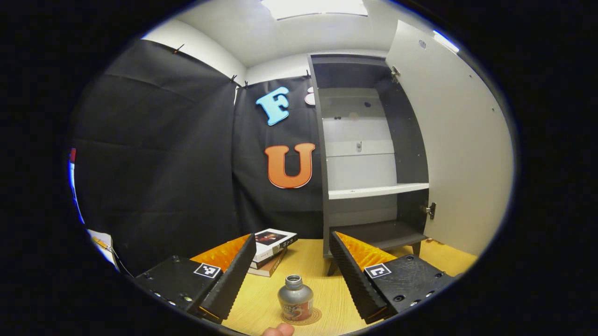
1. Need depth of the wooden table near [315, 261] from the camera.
Roughly 496 mm from the viewpoint.
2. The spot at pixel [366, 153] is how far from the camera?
About 622 mm from the camera.
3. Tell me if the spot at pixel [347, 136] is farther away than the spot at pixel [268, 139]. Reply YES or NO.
NO
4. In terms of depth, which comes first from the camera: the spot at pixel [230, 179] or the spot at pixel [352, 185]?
the spot at pixel [352, 185]
